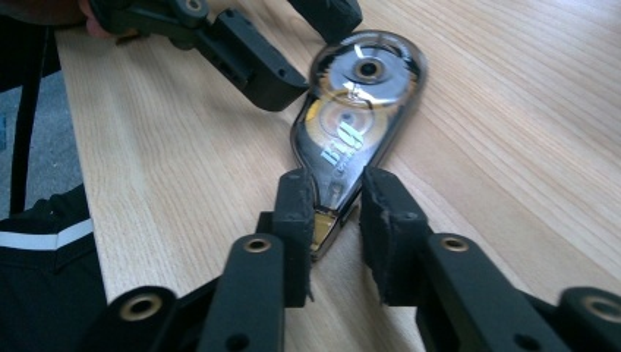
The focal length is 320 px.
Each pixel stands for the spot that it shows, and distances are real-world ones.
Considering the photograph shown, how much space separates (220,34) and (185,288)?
0.292 ft

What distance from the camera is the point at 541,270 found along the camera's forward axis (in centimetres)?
9.8

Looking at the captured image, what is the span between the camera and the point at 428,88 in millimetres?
143

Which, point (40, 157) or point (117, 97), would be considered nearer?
point (117, 97)

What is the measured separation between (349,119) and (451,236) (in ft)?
0.217

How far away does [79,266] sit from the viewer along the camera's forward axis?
6.76 inches

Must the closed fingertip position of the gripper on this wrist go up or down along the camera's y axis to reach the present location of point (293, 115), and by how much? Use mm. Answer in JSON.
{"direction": "up", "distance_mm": 34}

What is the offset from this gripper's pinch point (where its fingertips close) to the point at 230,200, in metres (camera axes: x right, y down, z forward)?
(-0.039, 0.003, 0.010)

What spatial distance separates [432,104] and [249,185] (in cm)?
8.5

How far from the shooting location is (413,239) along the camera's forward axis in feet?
0.225

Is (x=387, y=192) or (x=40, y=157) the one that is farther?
(x=40, y=157)

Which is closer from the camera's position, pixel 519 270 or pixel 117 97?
pixel 519 270

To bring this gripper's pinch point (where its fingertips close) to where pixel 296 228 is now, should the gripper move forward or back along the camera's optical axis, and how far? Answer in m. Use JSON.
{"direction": "back", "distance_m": 0.042}

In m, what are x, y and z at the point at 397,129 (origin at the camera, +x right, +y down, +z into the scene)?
(0.034, -0.018, 0.122)

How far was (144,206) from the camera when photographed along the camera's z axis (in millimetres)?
124

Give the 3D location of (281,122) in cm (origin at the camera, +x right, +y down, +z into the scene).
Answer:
(-1.2, -2.3, 14.1)

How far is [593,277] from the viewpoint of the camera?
0.096 metres

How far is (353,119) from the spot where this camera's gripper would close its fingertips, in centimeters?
3.0

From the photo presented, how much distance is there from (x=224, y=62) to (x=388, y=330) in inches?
4.18

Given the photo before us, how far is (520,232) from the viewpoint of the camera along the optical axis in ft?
0.344

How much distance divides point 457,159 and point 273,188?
0.072 m

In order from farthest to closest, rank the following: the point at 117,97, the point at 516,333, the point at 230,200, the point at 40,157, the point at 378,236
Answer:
the point at 40,157, the point at 117,97, the point at 230,200, the point at 378,236, the point at 516,333

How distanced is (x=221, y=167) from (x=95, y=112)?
79 mm

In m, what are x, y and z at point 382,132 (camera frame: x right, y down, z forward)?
(0.027, -0.016, 0.116)

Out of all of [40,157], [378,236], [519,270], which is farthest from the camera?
[40,157]

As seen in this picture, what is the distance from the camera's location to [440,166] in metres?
0.121

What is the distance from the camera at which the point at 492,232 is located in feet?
0.347
